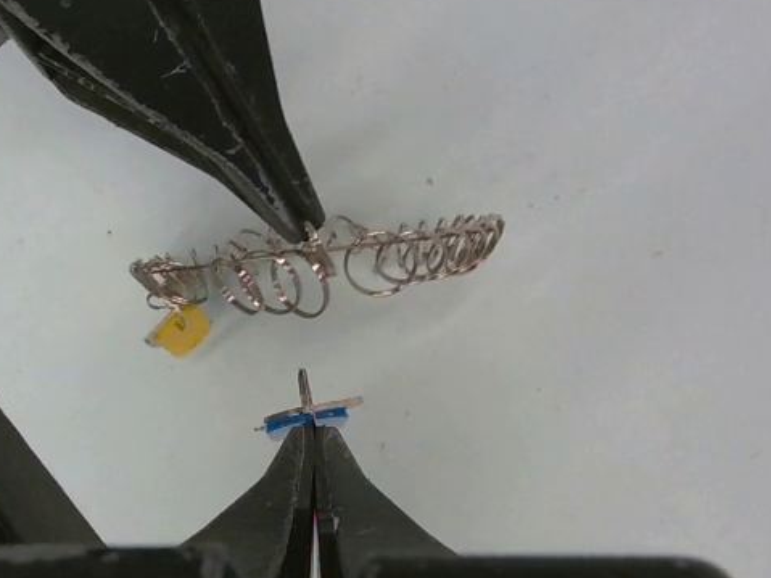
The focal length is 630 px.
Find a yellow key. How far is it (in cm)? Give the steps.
Pixel: (185, 329)
Endpoints: (165, 348), (202, 310)
Size in pixels = sqrt((202 - 165)^2 + (348 - 310)^2) = 53 px
Physical size: about 2.6 cm
Distance from the camera = focal length * physical size / size in pixels = 630 * 2.6 / 53 = 30.9 cm
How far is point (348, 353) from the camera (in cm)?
32.3
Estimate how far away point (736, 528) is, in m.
0.33
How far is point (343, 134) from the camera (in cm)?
34.0
